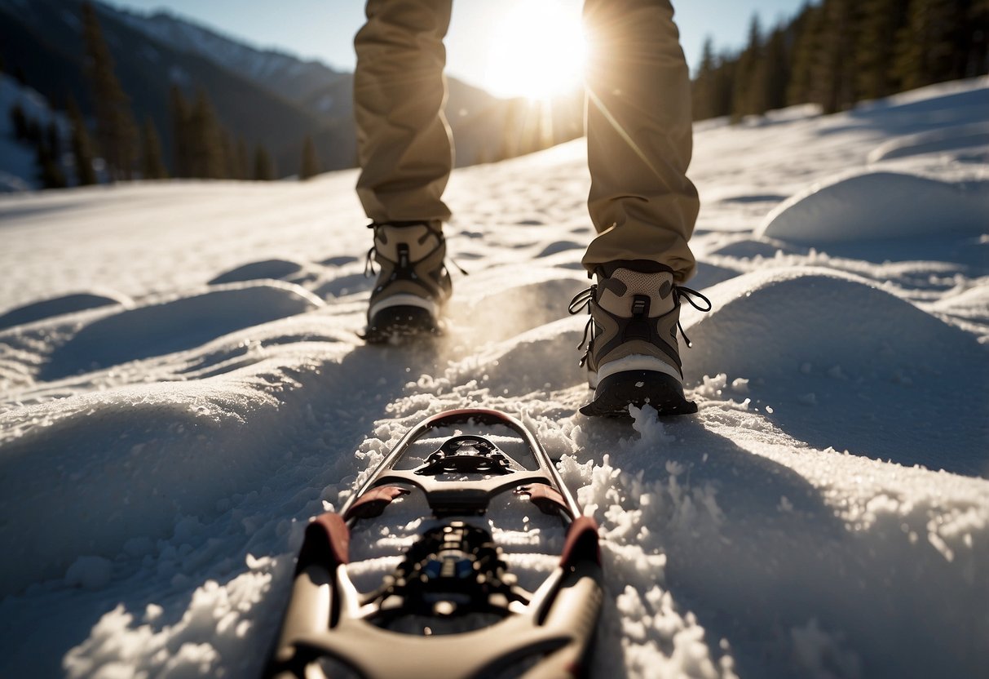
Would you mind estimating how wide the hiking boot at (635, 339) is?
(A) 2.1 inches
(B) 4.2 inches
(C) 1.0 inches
B
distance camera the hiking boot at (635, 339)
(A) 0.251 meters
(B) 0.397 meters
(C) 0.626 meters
C
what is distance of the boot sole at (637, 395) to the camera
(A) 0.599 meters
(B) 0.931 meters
A
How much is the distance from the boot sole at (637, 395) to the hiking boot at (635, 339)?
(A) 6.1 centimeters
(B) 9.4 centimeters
A
